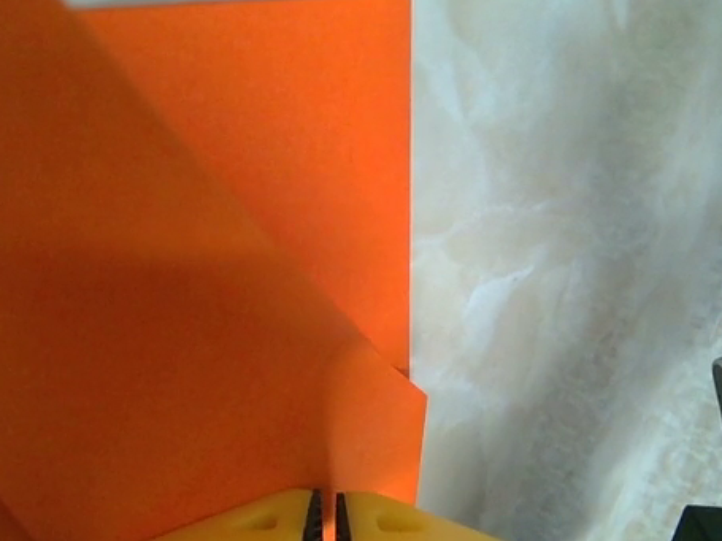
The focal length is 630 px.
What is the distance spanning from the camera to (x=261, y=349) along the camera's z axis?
2.99 inches

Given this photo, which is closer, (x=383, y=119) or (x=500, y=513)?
(x=383, y=119)

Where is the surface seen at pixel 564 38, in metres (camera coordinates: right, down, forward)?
(0.035, -0.040, 0.110)

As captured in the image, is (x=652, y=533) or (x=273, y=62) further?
(x=652, y=533)

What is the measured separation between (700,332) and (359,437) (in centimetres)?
18.4

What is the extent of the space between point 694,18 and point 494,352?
9.3cm

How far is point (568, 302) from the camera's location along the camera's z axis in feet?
0.462

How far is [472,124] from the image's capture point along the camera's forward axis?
0.097 m

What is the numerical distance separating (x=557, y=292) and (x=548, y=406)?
3.1 cm

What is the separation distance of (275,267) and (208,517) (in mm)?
33

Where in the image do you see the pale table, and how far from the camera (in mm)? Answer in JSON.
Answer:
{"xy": [587, 224], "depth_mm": 137}

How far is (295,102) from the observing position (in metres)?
0.071

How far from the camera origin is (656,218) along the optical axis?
0.166 metres

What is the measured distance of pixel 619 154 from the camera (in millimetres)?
139

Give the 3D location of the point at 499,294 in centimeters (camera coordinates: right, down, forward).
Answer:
(2.5, 0.4, 11.7)

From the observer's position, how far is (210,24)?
61 mm

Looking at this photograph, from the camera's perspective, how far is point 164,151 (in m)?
0.060
